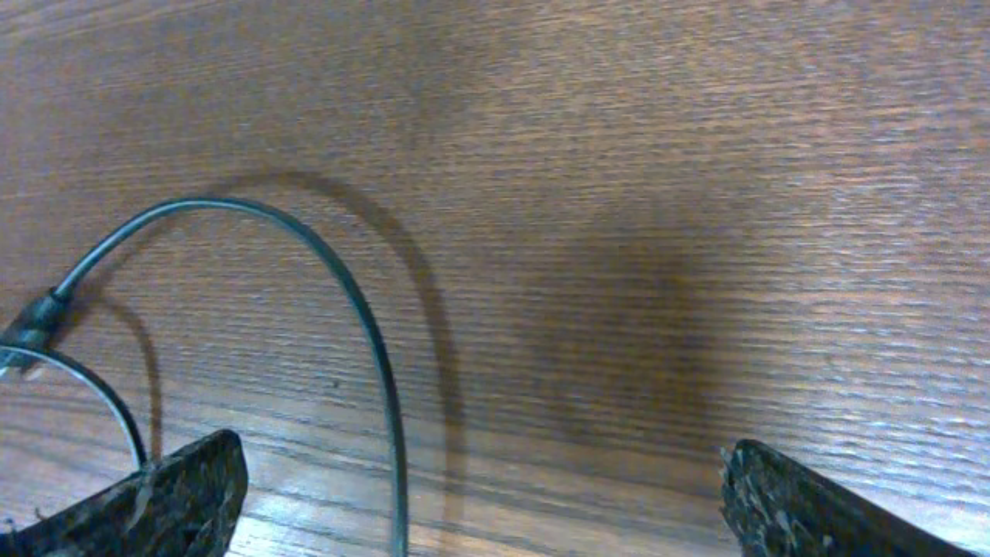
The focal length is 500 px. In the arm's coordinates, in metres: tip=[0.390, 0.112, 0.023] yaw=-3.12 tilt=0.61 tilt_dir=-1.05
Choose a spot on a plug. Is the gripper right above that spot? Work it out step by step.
Plug: pixel (33, 330)
Going straight down, the gripper lands at: (529, 431)
Error right in the picture ≈ -0.180 m
Error up in the picture ≈ 0.023 m
Picture right, in the arm's axes = (cos(yaw), sin(yaw)) = (cos(-3.12), sin(-3.12)) = (-1.000, -0.022)
Picture up, in the arm's axes = (-sin(yaw), cos(yaw)) = (0.022, -1.000)
Move = error right × picture right + error up × picture up = -0.180 × (-1.000, -0.022) + 0.023 × (0.022, -1.000) = (0.181, -0.019) m
Target = tip + move = (0.390, 0.112) + (0.181, -0.019) = (0.571, 0.093) m
Length of the move = √(0.181² + (-0.019)²) = 0.182 m
Lined up (within 0.02 m)? 0.182 ≥ 0.02, so no
